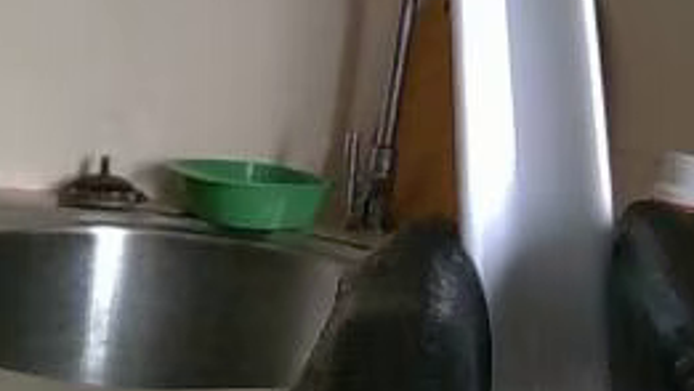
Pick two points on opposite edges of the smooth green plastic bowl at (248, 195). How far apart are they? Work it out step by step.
Physical size ≈ 12.0 cm
Opposite edges: (182, 195), (325, 195)
Size in the image = 325 − 182 = 143 px
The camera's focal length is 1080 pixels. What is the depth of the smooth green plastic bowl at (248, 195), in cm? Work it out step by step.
Depth = focal length × physical size ÷ size in the image = 1080 × 12.0 ÷ 143 = 90.6 cm
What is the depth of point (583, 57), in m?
0.107
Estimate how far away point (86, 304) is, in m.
0.826
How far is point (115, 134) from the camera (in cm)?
93.4
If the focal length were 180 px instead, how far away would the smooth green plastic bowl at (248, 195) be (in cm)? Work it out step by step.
Depth = focal length × physical size ÷ size in the image = 180 × 12.0 ÷ 143 = 15.1 cm
